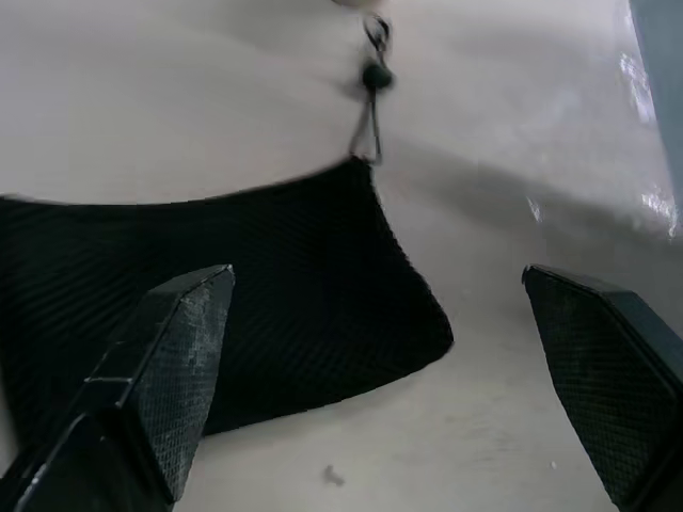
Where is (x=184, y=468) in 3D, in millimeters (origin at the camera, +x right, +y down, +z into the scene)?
(-27, 36, 71)

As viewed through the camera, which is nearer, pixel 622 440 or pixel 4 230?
pixel 622 440

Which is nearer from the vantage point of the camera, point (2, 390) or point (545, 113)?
point (2, 390)

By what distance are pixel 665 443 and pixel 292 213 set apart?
0.149 metres

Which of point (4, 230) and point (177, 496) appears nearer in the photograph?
point (177, 496)

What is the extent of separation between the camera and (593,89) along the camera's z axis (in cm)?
26.5

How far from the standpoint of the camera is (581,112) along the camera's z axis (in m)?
0.252

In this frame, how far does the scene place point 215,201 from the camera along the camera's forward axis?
179 millimetres

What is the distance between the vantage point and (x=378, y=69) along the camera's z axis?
9.11 inches

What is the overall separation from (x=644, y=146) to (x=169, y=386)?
0.288 m

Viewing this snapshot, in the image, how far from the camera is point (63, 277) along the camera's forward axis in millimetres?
148

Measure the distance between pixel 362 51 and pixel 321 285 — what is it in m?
0.150

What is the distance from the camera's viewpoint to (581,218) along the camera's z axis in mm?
211

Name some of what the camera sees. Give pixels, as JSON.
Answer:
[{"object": "pouch", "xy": [240, 288]}]

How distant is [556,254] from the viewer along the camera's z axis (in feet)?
0.647

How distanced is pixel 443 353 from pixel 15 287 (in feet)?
0.509

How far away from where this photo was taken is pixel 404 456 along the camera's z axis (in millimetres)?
145

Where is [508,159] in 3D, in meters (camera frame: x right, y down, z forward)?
(0.088, -0.052, 0.222)
